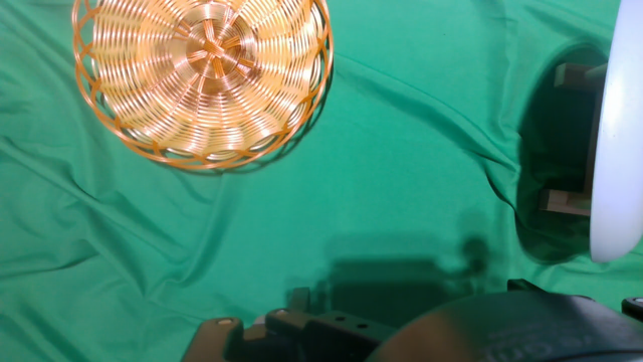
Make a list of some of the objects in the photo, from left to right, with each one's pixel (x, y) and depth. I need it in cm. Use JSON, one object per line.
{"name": "woven wicker basket", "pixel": [182, 83], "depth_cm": 41.4}
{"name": "white plate", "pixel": [617, 201], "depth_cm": 26.9}

